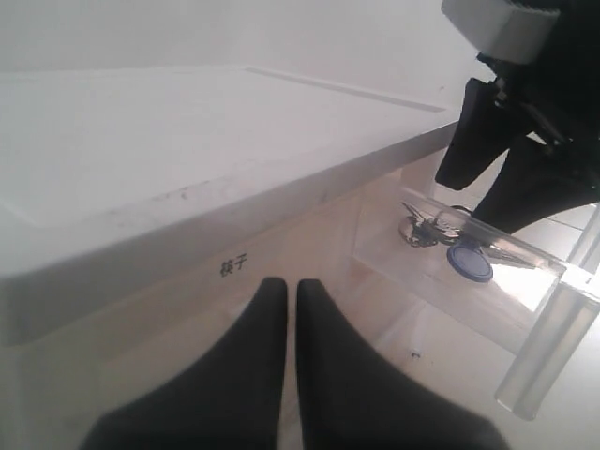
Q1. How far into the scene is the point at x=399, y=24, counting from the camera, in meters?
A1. Estimated at 0.904 meters.

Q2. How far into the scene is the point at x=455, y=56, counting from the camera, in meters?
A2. Estimated at 1.129 meters.

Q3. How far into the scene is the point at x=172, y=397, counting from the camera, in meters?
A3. Estimated at 0.063 meters.

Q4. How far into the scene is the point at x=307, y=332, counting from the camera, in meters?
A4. Estimated at 0.088 meters.

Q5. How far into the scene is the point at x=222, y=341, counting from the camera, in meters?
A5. Estimated at 0.081 meters.

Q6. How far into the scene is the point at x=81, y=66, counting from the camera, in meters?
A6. Estimated at 0.480 meters.

